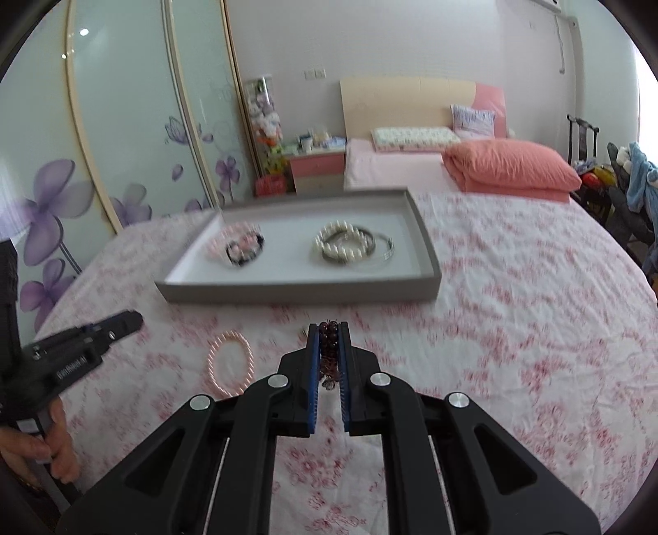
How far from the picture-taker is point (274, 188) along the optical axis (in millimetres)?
1944

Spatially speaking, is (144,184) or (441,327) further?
(144,184)

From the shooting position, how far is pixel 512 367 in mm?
161

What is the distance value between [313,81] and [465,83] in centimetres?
130.8

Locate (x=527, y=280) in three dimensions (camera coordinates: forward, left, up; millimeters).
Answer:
(229, -232, -15)

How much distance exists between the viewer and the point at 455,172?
1.188 meters

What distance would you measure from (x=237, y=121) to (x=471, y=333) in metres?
2.293

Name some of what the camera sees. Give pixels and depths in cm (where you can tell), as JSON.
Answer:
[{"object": "flowered bedspread", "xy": [514, 329], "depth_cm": 18.7}, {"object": "dark red bead bracelet", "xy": [328, 350]}]

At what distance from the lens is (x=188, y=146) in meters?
1.291

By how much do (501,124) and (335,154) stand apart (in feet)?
5.089

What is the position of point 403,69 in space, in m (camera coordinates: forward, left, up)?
(1.571, -0.621, 1.647)

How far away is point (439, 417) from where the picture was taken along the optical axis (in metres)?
0.064

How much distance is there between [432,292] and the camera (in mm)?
224

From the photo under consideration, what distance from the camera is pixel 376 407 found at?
0.069 m

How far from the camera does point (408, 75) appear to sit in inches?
62.89

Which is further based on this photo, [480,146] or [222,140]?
[222,140]

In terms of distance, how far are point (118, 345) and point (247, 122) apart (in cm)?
227.2

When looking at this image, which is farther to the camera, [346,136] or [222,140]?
[346,136]
